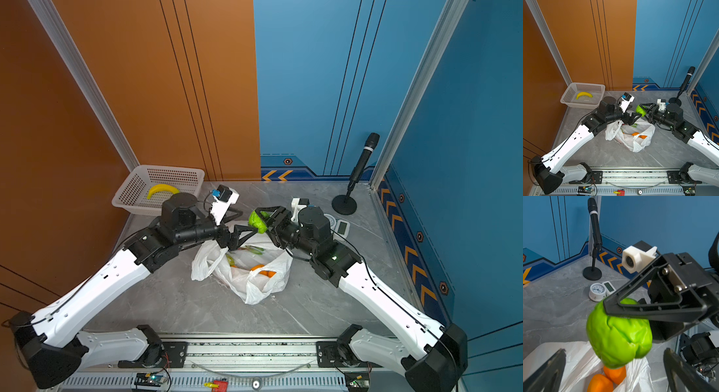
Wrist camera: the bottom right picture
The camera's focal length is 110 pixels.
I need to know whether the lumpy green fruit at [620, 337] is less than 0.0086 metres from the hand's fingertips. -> no
